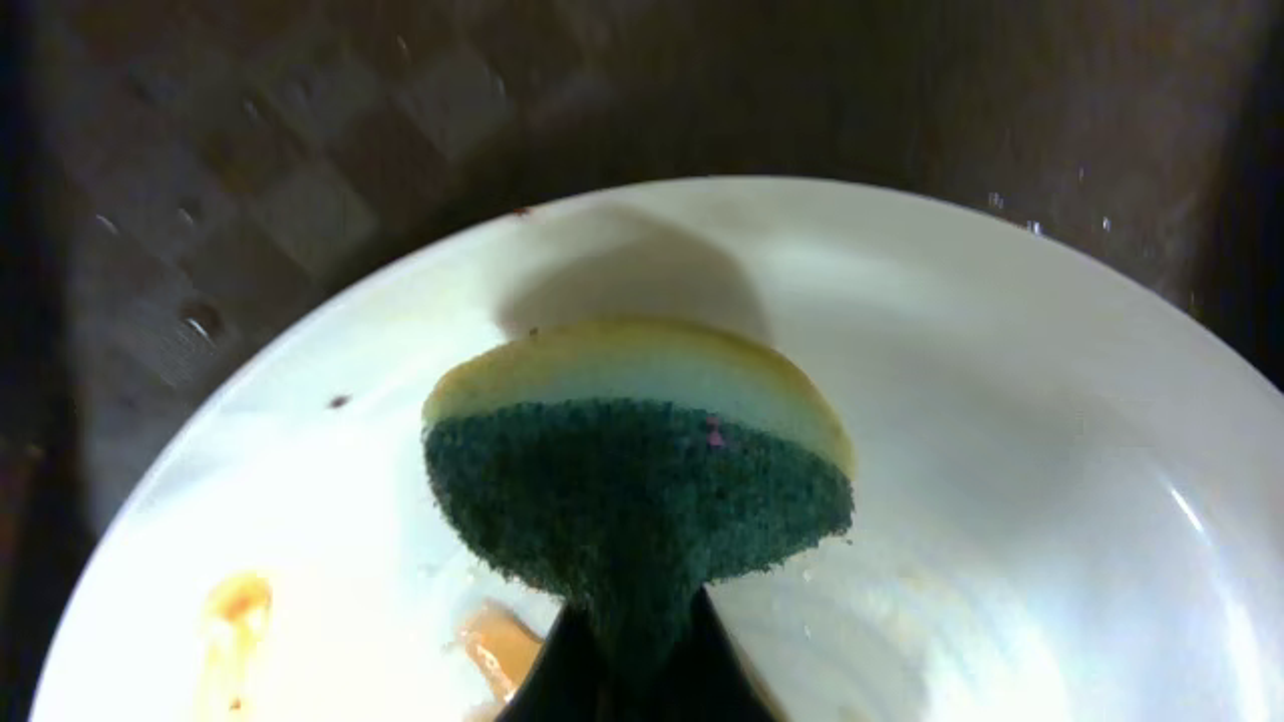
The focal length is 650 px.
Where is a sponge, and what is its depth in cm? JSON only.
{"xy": [640, 482], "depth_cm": 6.8}
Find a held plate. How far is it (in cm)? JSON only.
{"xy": [1044, 462], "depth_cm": 10.0}
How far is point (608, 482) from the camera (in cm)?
6.8
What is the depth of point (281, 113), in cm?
8.7
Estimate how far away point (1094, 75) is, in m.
0.118
